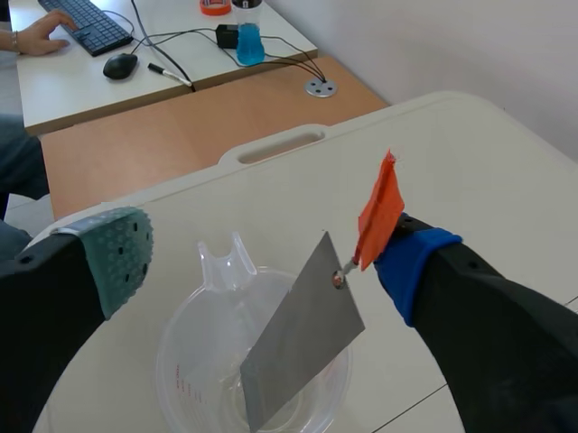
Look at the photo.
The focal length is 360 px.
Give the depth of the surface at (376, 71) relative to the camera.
approx. 79.4cm
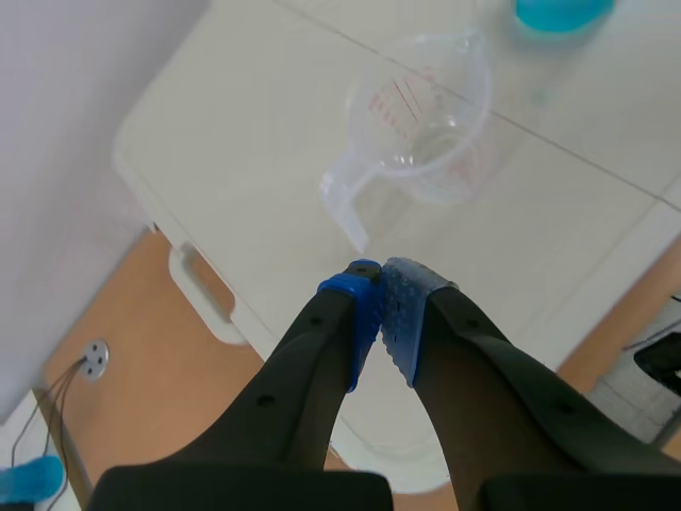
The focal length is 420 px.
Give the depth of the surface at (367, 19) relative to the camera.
approx. 39.8cm
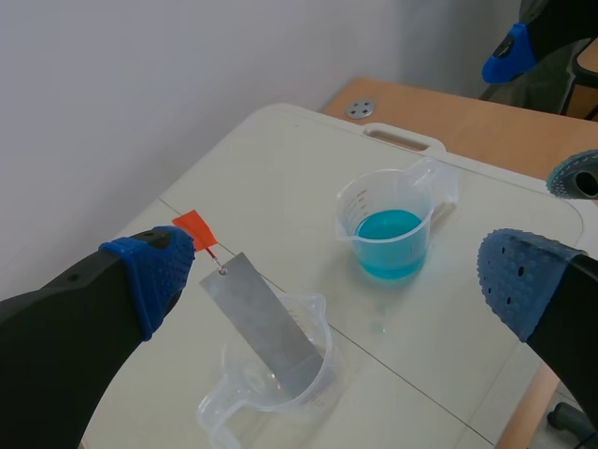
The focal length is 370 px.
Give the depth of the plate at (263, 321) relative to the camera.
approx. 31.6cm
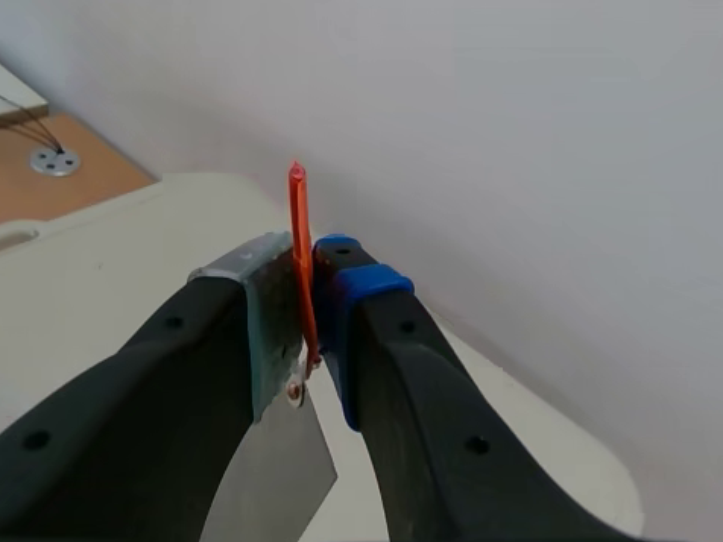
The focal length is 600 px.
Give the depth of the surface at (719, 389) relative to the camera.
approx. 58.7cm
